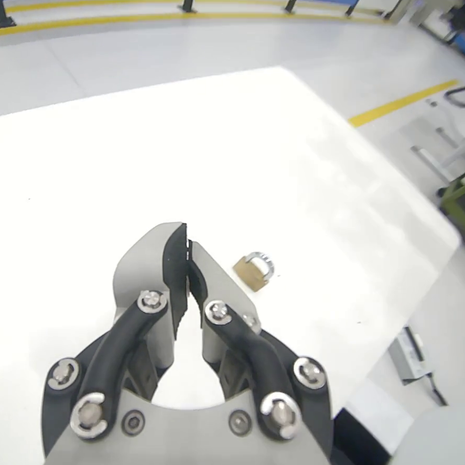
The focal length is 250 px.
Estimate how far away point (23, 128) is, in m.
0.369
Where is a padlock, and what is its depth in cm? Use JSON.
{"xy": [255, 272], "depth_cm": 30.5}
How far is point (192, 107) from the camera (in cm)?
47.8
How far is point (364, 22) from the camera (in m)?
3.122
